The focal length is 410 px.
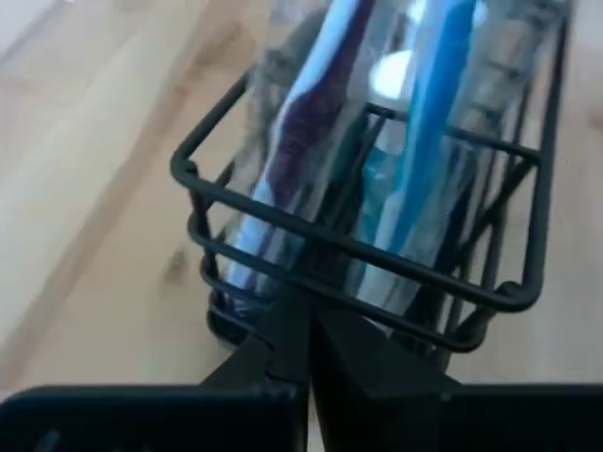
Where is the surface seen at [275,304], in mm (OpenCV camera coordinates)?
(-6, 18, 91)

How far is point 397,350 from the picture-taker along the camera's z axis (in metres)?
0.071

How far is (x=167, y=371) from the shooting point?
0.177 metres

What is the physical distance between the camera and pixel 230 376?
0.060 meters

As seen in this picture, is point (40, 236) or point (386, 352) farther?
point (40, 236)

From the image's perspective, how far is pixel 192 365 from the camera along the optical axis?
17.9cm

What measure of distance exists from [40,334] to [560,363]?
0.256m

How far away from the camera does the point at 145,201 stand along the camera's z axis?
0.225 meters

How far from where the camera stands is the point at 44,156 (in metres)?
0.227

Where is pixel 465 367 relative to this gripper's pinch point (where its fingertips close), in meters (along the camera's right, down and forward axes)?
(0.079, 0.049, 0.095)

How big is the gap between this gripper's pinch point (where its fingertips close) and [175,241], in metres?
0.126

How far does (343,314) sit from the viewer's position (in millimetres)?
86

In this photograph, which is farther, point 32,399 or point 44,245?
point 44,245

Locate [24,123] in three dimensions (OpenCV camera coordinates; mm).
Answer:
(-172, -64, 238)

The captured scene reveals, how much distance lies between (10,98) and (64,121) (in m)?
0.041

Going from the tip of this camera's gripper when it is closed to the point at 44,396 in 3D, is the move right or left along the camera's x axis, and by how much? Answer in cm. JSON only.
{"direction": "left", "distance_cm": 2.3}

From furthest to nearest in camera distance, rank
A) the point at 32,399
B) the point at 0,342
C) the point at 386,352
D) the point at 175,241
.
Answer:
1. the point at 175,241
2. the point at 0,342
3. the point at 386,352
4. the point at 32,399

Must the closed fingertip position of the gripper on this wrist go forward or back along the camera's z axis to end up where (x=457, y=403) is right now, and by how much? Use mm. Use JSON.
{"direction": "back", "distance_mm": 72}

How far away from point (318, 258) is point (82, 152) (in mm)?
187

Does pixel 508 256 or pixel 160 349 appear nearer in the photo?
pixel 160 349

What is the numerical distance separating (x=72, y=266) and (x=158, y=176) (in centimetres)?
7.2

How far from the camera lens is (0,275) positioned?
7.23 inches

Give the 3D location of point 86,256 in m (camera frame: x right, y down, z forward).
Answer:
(-0.110, 0.016, 0.198)

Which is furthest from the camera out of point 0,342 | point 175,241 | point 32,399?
point 175,241

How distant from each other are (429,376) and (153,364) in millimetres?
148

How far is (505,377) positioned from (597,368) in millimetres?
54

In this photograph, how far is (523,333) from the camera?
0.223 m
